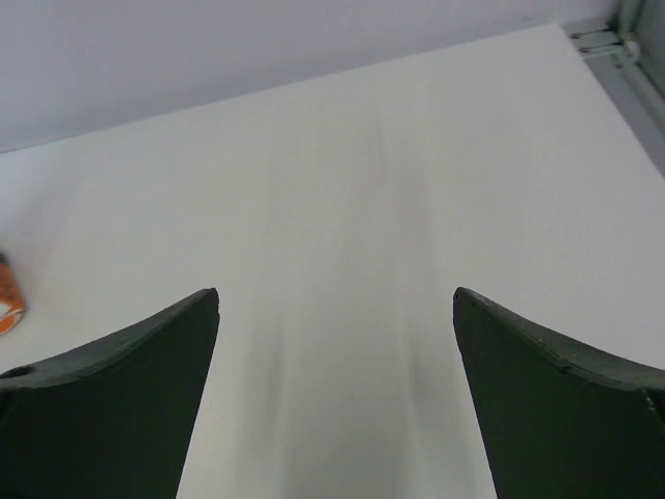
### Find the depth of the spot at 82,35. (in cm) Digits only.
47.2

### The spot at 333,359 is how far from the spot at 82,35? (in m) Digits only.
0.477

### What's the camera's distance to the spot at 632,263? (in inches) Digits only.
11.3

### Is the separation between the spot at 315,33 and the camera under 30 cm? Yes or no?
No

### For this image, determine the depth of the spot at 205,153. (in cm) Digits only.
47.9

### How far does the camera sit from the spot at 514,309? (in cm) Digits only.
29.0

